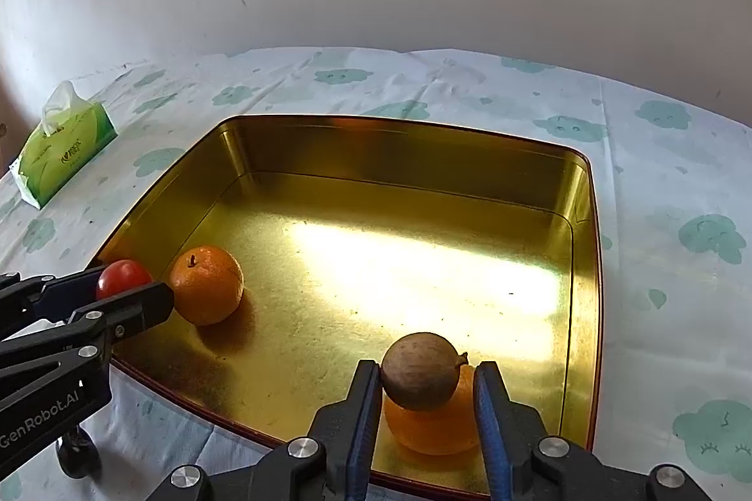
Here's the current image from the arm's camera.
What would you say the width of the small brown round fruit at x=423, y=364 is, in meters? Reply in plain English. The real-world width of the small brown round fruit at x=423, y=364 is close to 0.022 meters.
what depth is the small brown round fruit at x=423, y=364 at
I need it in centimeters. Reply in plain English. Looking through the camera, the small brown round fruit at x=423, y=364 is about 10.8 centimeters away.
